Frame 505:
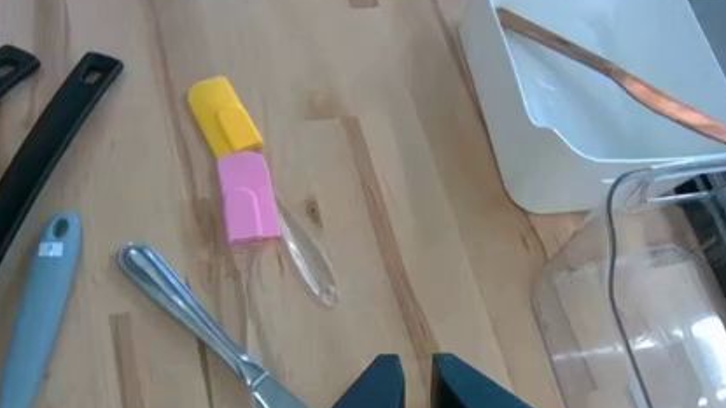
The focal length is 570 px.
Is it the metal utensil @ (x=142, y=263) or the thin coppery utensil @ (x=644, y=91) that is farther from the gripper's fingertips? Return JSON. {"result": "thin coppery utensil"}
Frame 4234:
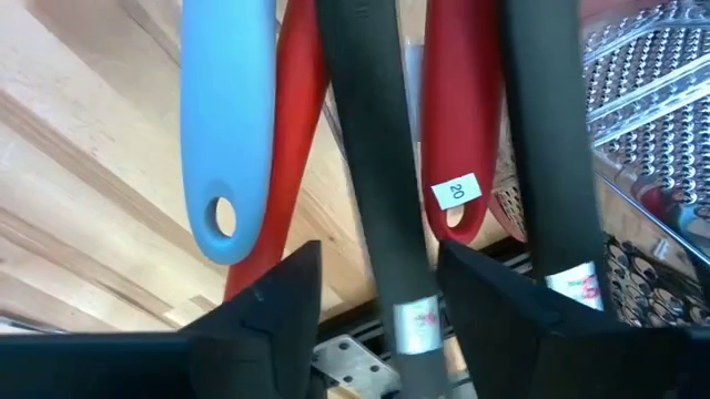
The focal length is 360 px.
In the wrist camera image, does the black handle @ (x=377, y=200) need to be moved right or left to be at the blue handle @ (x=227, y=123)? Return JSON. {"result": "left"}
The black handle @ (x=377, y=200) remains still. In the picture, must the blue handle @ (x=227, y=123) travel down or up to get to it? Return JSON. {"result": "down"}
